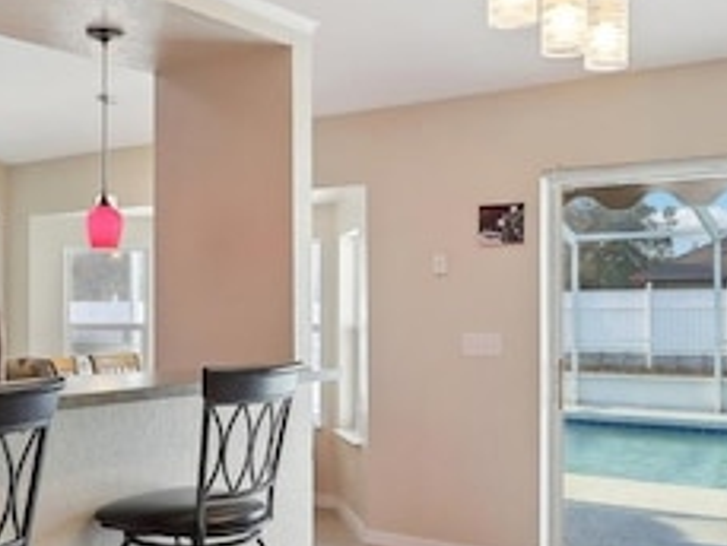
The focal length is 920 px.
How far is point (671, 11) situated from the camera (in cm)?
357

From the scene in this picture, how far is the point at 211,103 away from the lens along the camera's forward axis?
366 centimetres

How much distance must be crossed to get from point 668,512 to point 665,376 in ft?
4.93

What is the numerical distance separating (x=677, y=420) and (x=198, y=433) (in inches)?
221

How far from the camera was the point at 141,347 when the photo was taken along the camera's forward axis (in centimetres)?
728

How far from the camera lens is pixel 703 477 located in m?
6.94

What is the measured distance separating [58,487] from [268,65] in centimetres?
176

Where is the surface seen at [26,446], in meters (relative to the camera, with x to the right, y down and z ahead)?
(-0.86, 0.45, 2.29)

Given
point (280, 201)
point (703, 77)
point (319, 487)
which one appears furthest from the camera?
point (319, 487)

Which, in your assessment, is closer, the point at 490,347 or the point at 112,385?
the point at 112,385

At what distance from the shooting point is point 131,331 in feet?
24.3

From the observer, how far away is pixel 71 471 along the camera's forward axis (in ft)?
8.68

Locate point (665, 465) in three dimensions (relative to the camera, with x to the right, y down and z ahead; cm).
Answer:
(245, 159, 759)

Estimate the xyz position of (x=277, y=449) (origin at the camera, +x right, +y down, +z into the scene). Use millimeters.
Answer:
(-280, 568, 2907)

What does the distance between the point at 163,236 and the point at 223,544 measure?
5.13 ft

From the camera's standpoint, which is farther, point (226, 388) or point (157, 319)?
point (157, 319)

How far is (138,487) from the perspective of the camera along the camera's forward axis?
2.86 meters

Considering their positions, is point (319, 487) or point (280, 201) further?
point (319, 487)

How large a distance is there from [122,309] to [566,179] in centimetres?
414

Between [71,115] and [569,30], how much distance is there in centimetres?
457

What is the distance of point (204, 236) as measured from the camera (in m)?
3.66

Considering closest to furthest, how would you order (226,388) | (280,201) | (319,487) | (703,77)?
(226,388) < (280,201) < (703,77) < (319,487)

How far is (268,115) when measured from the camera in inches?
139
